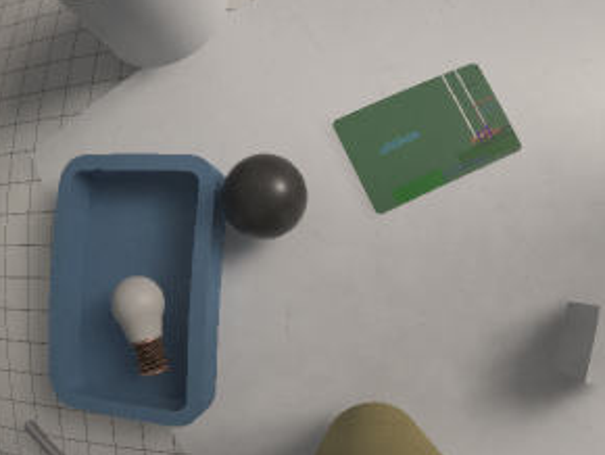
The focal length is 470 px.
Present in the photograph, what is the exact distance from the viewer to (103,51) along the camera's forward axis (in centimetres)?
25.9

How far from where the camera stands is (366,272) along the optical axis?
22.9cm

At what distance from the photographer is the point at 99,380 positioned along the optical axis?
0.772 ft

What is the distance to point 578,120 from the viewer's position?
0.22 metres

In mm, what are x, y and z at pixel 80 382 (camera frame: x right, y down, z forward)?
(-125, 82, 231)

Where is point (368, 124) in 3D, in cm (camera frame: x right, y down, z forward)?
(3.3, -5.3, 23.5)

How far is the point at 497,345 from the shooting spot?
8.59 inches

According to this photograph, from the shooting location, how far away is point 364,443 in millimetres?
148

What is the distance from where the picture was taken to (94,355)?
237mm

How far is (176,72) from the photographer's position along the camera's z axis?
0.819 feet
